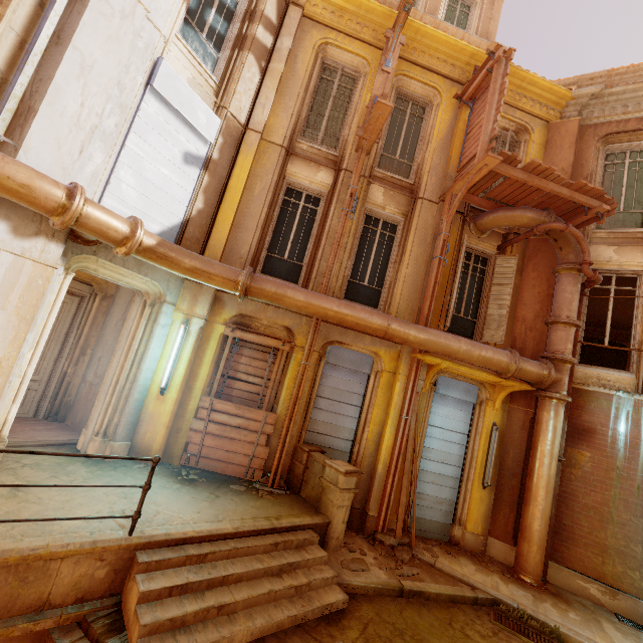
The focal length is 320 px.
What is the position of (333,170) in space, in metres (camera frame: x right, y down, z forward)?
(0.31, -4.02, 8.55)

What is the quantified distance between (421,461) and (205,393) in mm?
5523

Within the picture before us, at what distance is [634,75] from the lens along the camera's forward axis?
1182 cm

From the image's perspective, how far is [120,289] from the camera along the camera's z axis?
795 cm

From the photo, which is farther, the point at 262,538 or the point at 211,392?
the point at 211,392

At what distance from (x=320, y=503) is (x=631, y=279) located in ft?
37.1

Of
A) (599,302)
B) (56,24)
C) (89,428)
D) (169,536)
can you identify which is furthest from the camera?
(599,302)

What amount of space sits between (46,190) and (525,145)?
38.7 feet

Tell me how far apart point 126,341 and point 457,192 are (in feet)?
28.2

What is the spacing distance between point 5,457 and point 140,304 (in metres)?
3.27

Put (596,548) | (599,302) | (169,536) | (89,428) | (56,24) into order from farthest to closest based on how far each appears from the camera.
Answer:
(599,302) > (596,548) > (89,428) > (56,24) > (169,536)

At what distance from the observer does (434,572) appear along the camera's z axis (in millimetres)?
6441

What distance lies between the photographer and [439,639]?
4.79 m

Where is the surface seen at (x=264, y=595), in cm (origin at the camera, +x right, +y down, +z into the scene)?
(-77, 371, 436)

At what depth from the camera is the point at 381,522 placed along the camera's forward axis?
705cm

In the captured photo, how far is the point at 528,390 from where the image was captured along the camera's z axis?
830 centimetres

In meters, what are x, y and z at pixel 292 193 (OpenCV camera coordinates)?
(-0.76, -3.41, 8.57)

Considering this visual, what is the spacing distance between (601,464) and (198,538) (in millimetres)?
8566

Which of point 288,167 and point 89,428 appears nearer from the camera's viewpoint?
point 89,428

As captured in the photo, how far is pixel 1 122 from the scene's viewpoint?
440 centimetres

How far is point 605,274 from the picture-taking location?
28.2ft

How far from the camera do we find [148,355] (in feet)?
21.7

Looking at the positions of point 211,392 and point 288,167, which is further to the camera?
point 288,167
